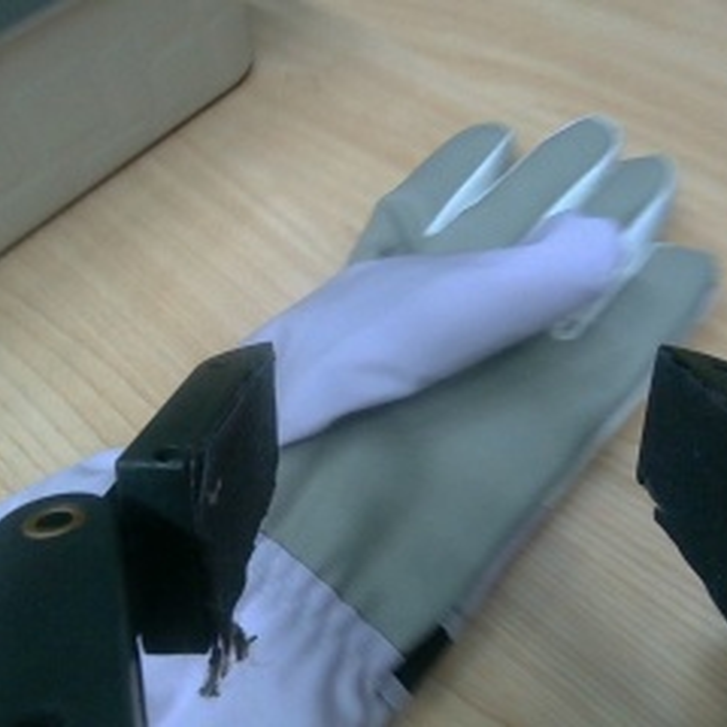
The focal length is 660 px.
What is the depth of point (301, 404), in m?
0.171
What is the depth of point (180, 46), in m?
0.265
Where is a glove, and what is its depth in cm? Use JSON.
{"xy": [422, 483], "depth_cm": 17.3}
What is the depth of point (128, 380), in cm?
22.4
